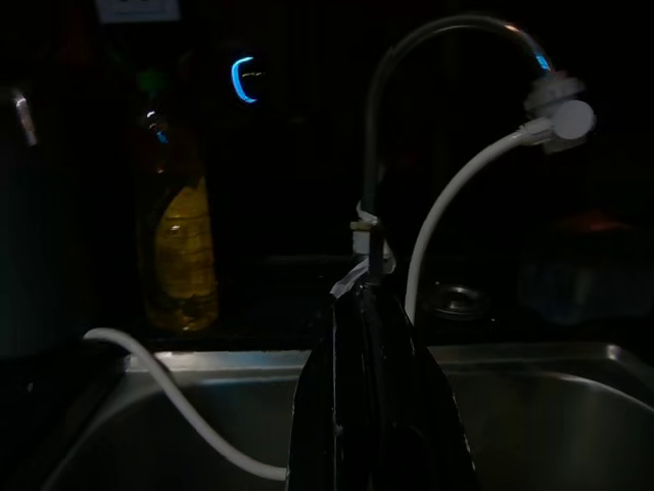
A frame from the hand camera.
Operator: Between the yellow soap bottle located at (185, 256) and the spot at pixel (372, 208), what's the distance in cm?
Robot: 20.0 cm
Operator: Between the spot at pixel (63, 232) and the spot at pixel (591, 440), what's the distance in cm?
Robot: 53.2 cm
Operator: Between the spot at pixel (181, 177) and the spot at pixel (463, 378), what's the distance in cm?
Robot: 34.6 cm
